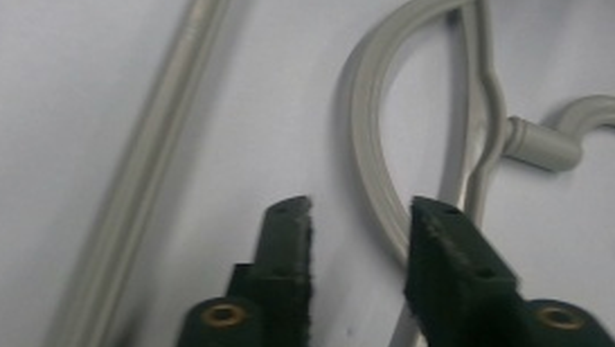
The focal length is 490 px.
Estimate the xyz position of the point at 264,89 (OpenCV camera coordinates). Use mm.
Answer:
(-15, -29, 171)

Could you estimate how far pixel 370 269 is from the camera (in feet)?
0.483

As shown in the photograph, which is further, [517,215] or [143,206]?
[517,215]

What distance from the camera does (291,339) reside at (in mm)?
74

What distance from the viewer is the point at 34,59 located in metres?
0.160

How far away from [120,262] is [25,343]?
0.098 ft

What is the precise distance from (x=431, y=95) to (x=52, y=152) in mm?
128

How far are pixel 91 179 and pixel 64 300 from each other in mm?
36

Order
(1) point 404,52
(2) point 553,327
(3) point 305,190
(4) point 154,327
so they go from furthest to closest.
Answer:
(1) point 404,52, (3) point 305,190, (4) point 154,327, (2) point 553,327

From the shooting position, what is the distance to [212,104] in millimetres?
164

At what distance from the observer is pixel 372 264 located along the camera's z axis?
0.148 meters

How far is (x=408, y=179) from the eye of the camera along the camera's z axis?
6.46 inches

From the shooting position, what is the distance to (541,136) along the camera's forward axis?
171 millimetres

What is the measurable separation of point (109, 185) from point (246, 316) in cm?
9.1

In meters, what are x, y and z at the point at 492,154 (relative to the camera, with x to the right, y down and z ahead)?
(0.065, -0.007, 0.170)

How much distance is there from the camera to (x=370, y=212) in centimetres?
15.6

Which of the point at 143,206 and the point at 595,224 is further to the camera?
the point at 595,224

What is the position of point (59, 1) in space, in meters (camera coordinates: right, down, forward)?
(-0.084, -0.059, 0.172)

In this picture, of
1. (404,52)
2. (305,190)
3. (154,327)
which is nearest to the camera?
(154,327)

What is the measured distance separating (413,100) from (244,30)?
66 millimetres

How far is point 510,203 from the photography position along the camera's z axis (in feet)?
0.546

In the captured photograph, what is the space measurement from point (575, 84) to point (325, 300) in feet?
0.454

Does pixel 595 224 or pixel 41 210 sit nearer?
pixel 41 210
